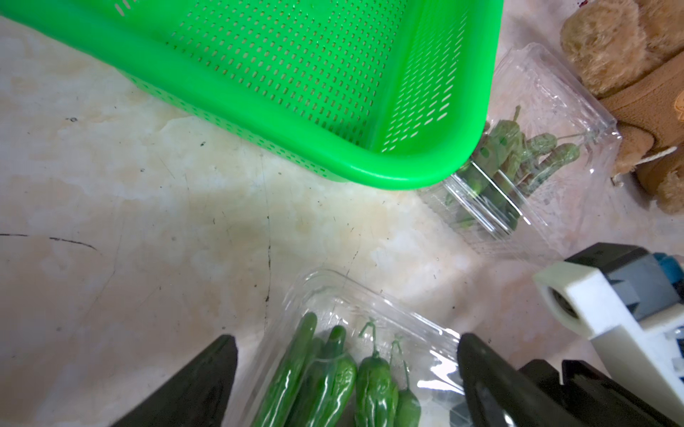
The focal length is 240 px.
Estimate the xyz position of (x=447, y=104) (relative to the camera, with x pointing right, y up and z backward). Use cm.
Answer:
(6.4, 6.1, -14.7)

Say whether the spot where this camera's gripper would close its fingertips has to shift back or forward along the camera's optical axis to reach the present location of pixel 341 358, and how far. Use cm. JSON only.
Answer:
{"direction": "forward", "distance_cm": 5.9}

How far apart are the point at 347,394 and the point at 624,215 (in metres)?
0.412

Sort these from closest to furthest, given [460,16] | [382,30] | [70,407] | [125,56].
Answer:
[125,56], [70,407], [460,16], [382,30]

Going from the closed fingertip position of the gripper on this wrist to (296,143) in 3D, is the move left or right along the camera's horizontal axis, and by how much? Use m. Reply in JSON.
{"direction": "left", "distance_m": 0.019}

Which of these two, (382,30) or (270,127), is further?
(382,30)

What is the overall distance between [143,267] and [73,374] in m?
0.058

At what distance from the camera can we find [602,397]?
0.140m

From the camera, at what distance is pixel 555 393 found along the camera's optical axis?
15.7cm

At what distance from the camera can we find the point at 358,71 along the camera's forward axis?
23.2 centimetres

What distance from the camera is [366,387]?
0.151m

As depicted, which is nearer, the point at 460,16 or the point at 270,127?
the point at 270,127

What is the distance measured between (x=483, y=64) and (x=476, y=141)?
51mm

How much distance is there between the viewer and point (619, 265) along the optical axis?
121mm

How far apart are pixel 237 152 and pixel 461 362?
184mm

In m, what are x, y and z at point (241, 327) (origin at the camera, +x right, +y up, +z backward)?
(-0.068, -0.072, -0.158)

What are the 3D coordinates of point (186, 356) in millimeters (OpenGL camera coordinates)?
(-96, -83, -146)

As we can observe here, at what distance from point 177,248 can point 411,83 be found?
0.714 ft

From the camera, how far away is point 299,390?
144mm

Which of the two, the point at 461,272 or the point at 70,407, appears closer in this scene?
the point at 70,407

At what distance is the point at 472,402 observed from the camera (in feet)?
0.274

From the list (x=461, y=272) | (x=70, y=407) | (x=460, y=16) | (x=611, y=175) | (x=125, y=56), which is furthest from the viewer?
(x=611, y=175)

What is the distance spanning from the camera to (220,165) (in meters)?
0.178

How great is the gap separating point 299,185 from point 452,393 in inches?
7.77

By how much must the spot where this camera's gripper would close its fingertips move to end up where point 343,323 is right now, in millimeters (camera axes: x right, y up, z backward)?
(0, -28, -83)

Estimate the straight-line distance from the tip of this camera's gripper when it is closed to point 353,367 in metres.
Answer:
0.074

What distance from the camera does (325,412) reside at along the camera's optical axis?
0.139 metres
